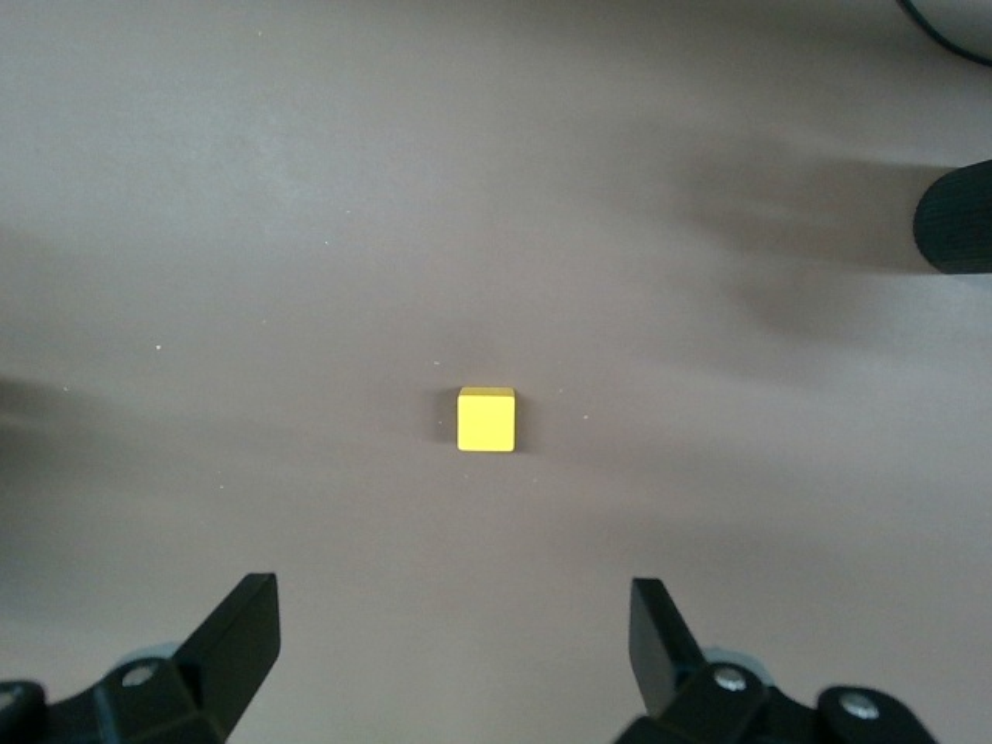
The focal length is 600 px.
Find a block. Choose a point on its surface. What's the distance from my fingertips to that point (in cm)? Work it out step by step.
Where the fingertips would meet: pixel (460, 592), depth ~ 16.4 cm
Block: pixel (485, 420), depth ~ 52.6 cm
Forward = object depth - fingertip depth = 52.6 - 16.4 = 36.2 cm
Right of the fingertips ~ -0.1 cm
Down from the fingertips ~ -1.9 cm
Total distance = sqrt(forward**2 + right**2 + down**2) = sqrt(36.2**2 + (-0.1)**2 + (-1.9)**2) = 36.2 cm
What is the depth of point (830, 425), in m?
0.576
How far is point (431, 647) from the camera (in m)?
0.614
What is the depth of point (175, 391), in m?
0.577
